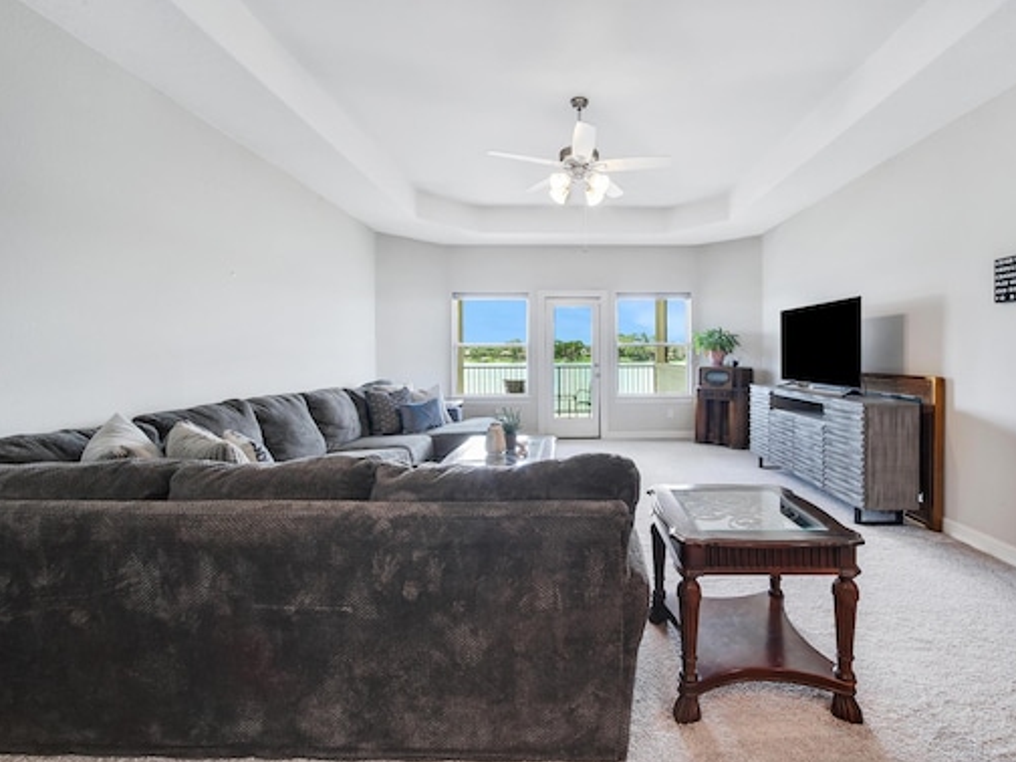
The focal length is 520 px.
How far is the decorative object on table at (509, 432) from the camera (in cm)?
356.2
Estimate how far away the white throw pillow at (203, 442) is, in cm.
199.8
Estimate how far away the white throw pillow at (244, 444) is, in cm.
254.1
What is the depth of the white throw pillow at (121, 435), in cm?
196.7
